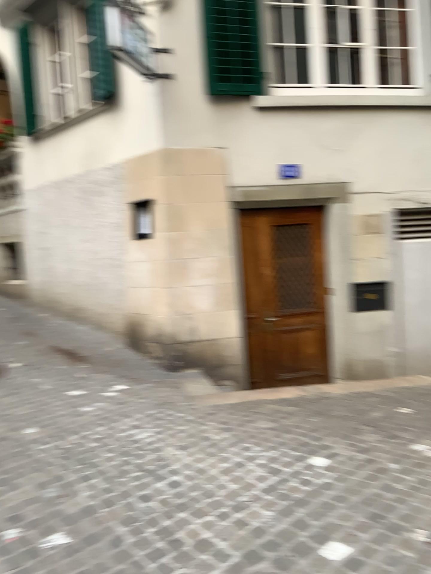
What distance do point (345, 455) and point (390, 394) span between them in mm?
1399

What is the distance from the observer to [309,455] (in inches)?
113

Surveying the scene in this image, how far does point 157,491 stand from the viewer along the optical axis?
2.55 meters

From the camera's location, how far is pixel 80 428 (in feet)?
11.3

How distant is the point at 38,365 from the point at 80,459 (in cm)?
226

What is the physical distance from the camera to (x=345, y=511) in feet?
7.45

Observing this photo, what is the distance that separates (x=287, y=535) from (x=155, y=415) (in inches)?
69.1

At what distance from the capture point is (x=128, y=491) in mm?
2566

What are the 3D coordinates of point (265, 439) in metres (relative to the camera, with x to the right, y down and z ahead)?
(0.33, 1.04, 3.15)

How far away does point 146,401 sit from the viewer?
13.2 feet

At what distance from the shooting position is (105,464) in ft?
9.47

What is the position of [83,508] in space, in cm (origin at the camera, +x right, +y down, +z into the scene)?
(-66, 116, 243)

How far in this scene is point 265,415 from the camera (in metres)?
3.63

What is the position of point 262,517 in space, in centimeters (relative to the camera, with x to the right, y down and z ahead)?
(23, 112, 226)

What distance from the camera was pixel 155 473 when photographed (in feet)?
9.00
